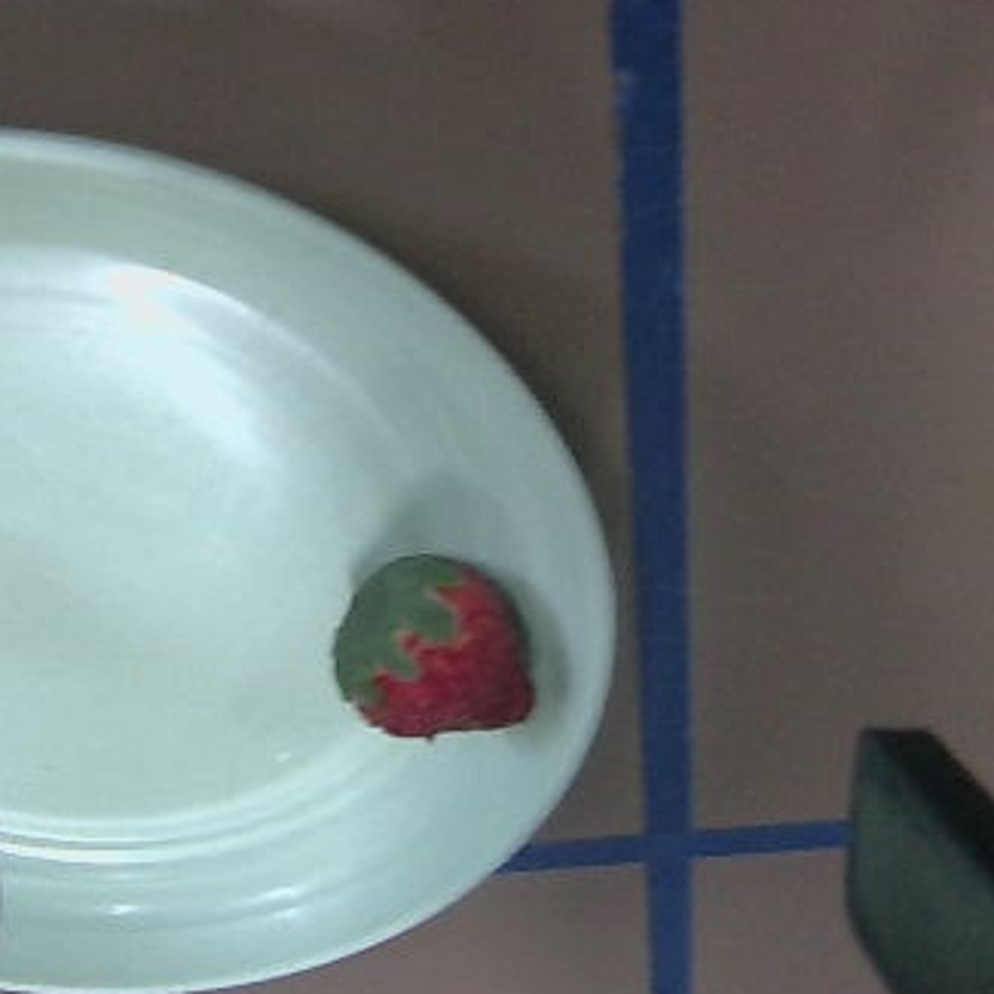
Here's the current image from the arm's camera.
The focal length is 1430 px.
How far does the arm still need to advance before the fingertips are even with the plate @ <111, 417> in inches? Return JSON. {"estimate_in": 3.1}
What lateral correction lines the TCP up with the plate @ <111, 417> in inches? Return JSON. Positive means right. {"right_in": -1.8}
